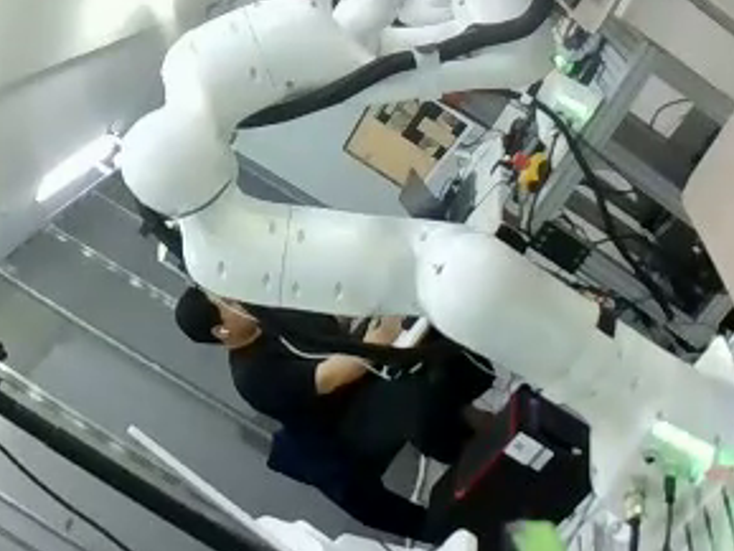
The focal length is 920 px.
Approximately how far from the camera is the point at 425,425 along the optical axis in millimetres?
2818

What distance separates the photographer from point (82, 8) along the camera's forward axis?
12.610 ft

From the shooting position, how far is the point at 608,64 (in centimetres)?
244.3

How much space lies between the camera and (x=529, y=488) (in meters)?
2.33

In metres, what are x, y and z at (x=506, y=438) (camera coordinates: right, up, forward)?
(0.371, -0.418, 2.349)

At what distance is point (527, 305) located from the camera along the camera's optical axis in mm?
894

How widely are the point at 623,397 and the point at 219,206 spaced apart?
464 millimetres

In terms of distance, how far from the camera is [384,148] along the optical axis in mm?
3478

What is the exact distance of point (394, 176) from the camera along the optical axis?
3.51 metres

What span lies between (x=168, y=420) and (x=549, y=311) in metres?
3.43

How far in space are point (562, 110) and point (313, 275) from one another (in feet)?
5.30

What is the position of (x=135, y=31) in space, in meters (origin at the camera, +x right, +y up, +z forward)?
(-1.226, 1.338, 4.735)

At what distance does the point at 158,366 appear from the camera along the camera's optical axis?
4335 mm

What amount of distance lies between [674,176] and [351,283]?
2.10 metres

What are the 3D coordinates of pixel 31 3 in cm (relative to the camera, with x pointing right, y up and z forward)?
(-128.5, 108.4, 330.8)

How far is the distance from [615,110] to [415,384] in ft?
3.37

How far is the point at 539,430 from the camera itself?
2.38m
